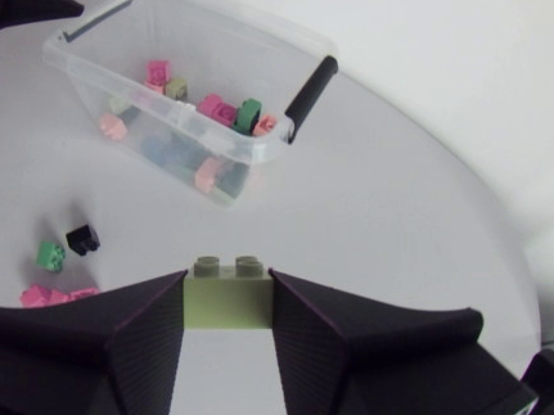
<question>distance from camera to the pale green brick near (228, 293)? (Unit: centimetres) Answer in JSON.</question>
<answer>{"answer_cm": 9.4}</answer>
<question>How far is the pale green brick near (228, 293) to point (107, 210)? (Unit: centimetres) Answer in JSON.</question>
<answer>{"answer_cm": 30.3}</answer>
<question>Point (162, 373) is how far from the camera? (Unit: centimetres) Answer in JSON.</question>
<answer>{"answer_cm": 6.6}</answer>
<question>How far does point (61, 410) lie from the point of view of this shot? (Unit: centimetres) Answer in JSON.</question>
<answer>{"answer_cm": 2.4}</answer>
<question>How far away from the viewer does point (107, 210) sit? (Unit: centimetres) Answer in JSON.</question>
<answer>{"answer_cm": 32.3}</answer>
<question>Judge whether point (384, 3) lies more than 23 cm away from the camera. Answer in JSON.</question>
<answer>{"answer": true}</answer>
